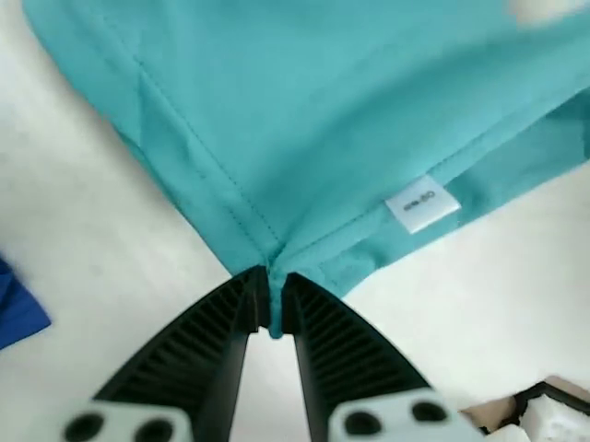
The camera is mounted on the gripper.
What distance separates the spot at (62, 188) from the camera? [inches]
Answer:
6.6 inches.
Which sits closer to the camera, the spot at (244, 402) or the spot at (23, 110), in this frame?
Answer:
The spot at (23, 110).
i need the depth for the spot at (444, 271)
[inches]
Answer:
7.6 inches.
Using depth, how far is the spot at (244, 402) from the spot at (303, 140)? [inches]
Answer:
6.0 inches.
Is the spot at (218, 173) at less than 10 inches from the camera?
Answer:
Yes.
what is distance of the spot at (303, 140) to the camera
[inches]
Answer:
6.2 inches.
